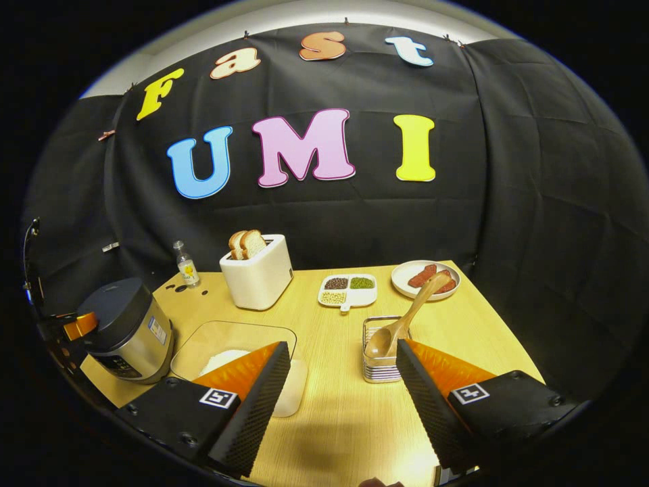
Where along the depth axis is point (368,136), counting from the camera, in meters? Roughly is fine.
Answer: 0.73 meters
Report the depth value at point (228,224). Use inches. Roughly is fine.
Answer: 33 inches
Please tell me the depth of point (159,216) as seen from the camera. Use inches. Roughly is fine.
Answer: 32 inches
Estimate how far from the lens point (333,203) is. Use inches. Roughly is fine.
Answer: 32 inches
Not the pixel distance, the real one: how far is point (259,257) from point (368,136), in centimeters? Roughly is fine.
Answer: 63 centimeters
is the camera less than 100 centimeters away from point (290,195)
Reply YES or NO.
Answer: YES
